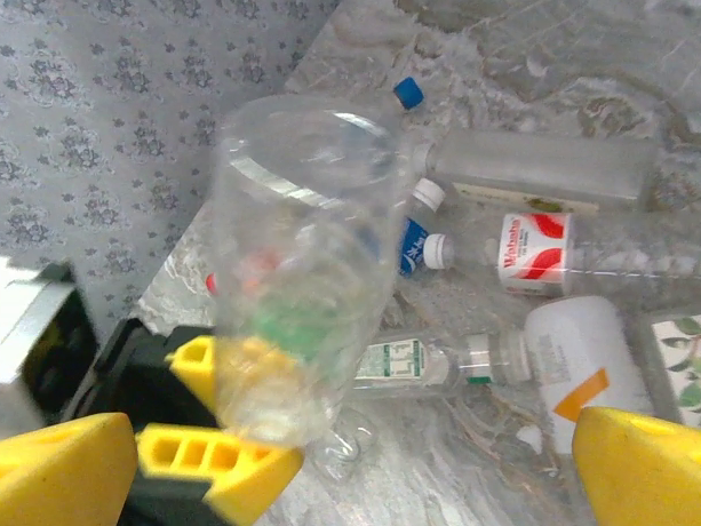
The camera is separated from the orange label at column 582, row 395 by 11.3 inches.
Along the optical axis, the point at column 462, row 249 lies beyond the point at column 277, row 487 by 9.9 inches.
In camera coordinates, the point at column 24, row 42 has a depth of 18.5 inches.
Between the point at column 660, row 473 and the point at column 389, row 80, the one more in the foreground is the point at column 660, row 473.
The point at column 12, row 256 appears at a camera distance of 22.0 inches.
